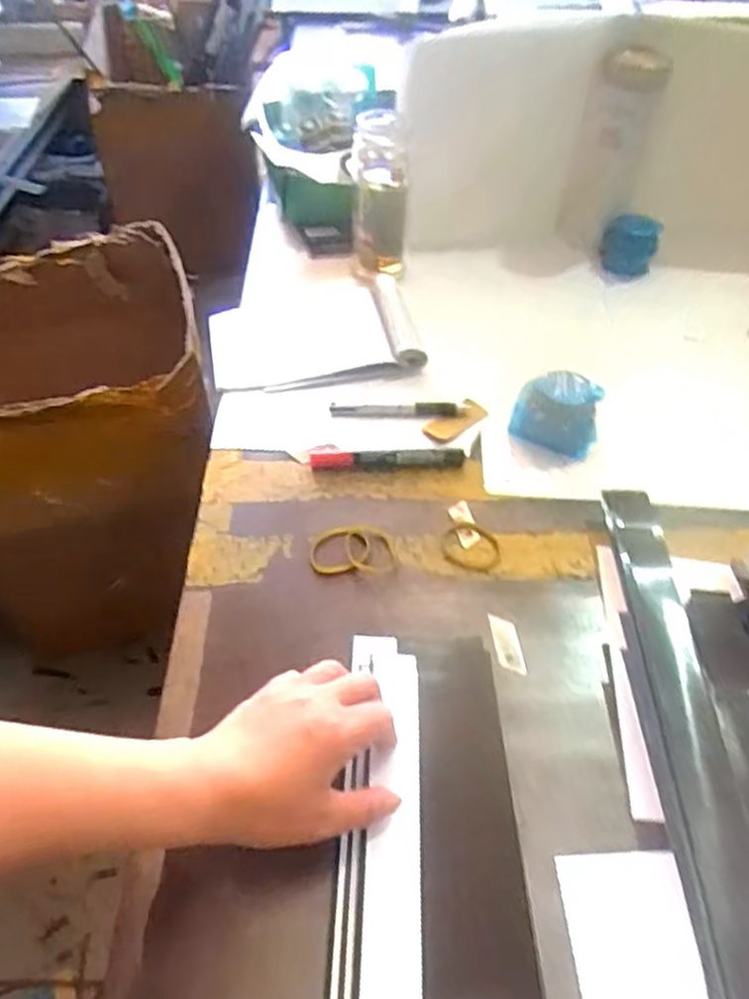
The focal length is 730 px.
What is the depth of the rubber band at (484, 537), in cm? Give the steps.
Endpoints: (441, 548), (499, 548)
True span ≈ 4.8 cm
Span in the image = 499 - 441 = 58 px
Depth = focal length × true span / span in the image = 730 × 4.8 / 58 = 60.4 cm
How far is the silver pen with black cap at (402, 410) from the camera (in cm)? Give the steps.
Endpoints: (330, 413), (460, 409)
True span ≈ 13.0 cm
Span in the image = √((460 - 330)² + (413 - 409)²) = 130 px
Depth = focal length × true span / span in the image = 730 × 13.0 / 130 = 73.0 cm
